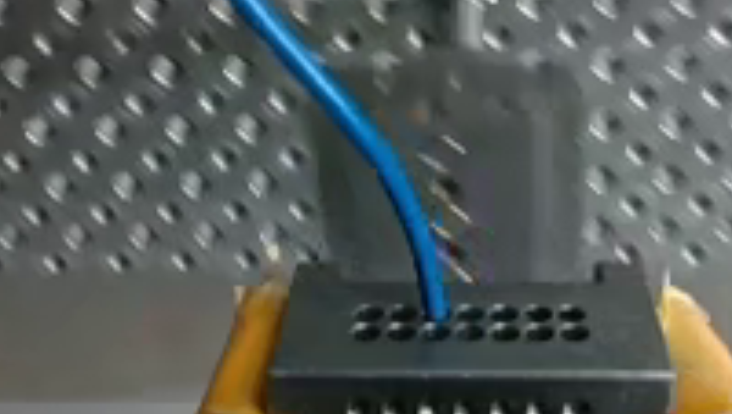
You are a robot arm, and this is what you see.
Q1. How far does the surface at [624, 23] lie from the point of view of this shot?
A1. 28.6 cm

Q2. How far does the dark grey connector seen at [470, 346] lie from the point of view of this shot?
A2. 11.2 cm

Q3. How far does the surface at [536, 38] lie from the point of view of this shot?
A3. 29.1 cm

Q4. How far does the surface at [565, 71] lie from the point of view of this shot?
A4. 29.8 cm

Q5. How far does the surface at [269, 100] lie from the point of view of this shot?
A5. 31.3 cm

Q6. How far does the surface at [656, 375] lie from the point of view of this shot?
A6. 10.7 cm

